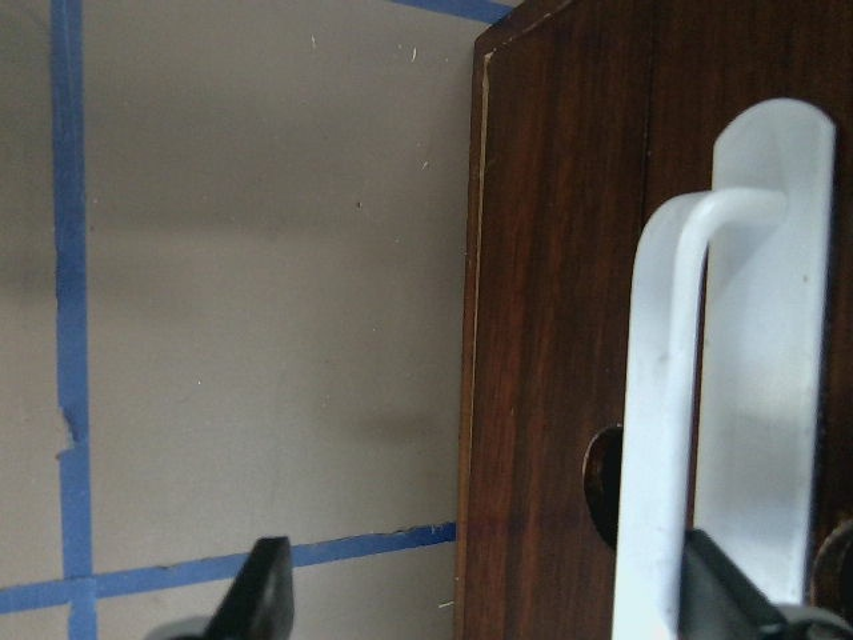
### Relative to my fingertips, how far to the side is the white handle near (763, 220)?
Right: 0.062m.

